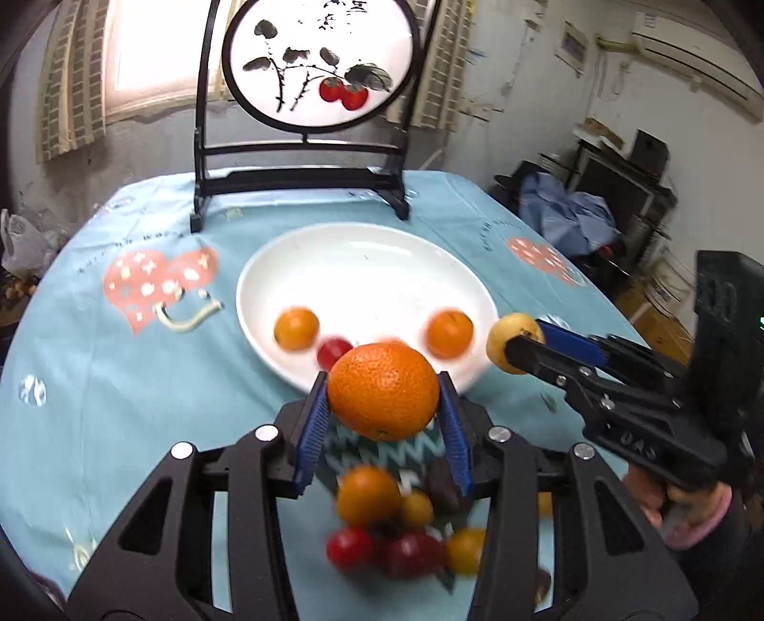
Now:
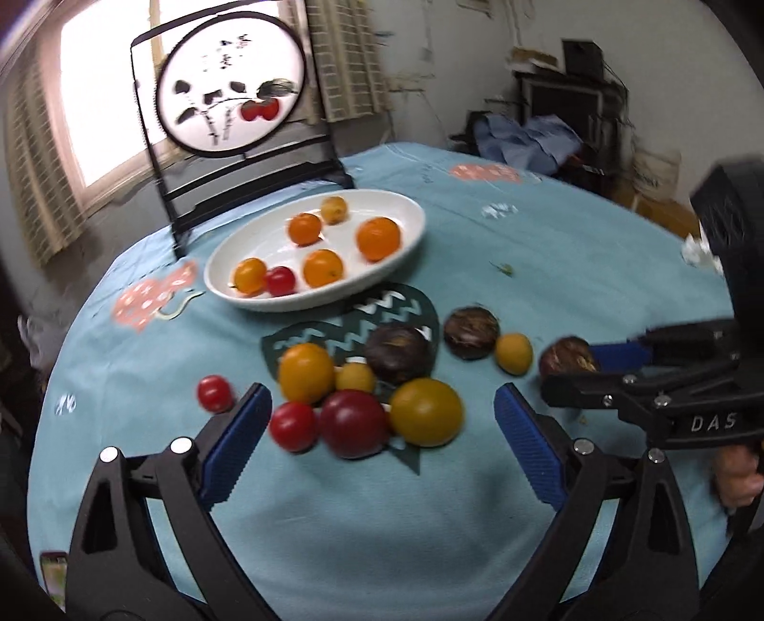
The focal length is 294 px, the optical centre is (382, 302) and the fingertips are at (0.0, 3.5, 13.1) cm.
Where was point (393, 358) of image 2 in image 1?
[455, 500]
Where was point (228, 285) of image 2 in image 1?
[265, 330]
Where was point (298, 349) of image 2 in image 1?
[365, 475]
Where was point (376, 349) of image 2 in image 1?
[440, 486]
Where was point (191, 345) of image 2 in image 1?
[205, 390]
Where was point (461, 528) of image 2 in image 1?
out of view
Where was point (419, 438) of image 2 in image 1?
[463, 571]
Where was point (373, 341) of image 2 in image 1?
[438, 476]
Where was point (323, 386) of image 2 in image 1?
[386, 515]
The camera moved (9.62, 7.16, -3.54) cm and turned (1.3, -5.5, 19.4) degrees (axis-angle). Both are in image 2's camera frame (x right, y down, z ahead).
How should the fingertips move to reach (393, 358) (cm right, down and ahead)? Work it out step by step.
Match in image 1: (455, 500)
Lens distortion: too large to triangulate
Depth by eye ≈ 18.1 cm
Right of the camera = (x − centre x) × depth ÷ focal length = (393 − 382) × 18.1 ÷ 294 = 0.7 cm
Down from the camera = (y − centre y) × depth ÷ focal length = (358 − 302) × 18.1 ÷ 294 = 3.4 cm
Offset = (right, down, depth) − fingertips = (0.7, 3.4, 18.1) − (0.0, 3.5, 13.1) = (0.7, -0.1, 5.0) cm
Between the fingers? no
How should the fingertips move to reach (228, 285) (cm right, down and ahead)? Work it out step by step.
Match in image 1: (265, 330)
Lens distortion: too large to triangulate
Depth by eye ≈ 29.0 cm
Right of the camera ≈ -16.8 cm
Down from the camera ≈ -1.9 cm
Offset = (right, down, depth) − fingertips = (-16.8, -1.9, 29.0) − (0.0, 3.5, 13.1) = (-16.8, -5.4, 15.9) cm
Between the fingers? no
